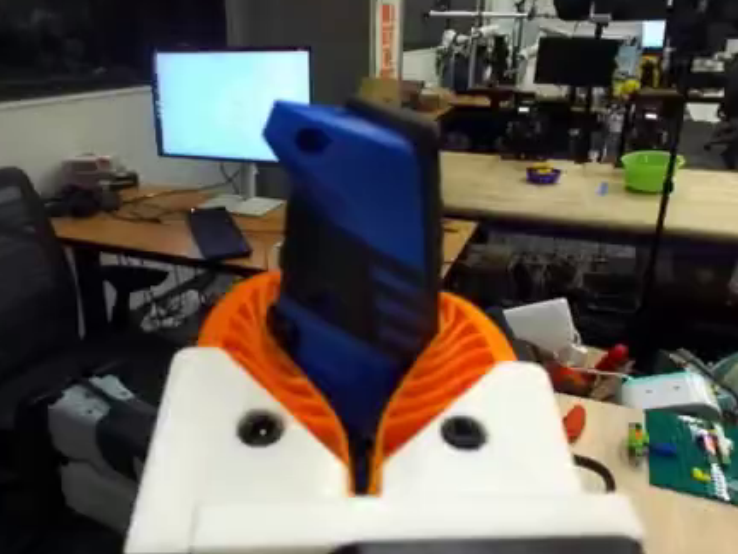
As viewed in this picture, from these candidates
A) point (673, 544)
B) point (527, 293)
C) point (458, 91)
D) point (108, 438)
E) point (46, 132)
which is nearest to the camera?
point (108, 438)

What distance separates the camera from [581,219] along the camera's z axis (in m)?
2.07

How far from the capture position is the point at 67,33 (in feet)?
7.98

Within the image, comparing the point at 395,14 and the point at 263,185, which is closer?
the point at 263,185

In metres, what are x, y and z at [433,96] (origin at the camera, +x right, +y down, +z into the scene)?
(0.466, -1.323, 4.573)

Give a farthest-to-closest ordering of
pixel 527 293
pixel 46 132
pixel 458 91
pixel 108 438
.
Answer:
pixel 458 91
pixel 527 293
pixel 46 132
pixel 108 438

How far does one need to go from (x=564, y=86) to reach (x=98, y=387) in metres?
5.13

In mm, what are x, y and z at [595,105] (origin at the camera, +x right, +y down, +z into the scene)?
(1789, -1364, 5001)

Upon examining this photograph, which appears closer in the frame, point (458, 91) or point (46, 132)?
point (46, 132)

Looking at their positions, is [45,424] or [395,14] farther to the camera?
[395,14]

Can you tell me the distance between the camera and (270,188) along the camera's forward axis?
247.7cm

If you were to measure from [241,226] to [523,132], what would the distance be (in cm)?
149.0

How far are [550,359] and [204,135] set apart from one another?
1.40 m

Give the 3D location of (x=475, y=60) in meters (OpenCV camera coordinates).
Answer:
(0.755, -1.538, 4.440)

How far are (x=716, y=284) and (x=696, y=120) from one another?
5224 mm

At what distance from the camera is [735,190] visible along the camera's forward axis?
2.41m

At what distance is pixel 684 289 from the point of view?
7.516 ft

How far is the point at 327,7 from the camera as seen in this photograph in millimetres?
2820

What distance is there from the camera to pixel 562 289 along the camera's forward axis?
2.76m

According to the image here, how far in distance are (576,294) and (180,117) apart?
1771 millimetres

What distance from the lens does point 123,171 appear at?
238.5cm

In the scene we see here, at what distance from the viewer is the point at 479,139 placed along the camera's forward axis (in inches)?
169.11

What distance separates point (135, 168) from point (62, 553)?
1.64 m
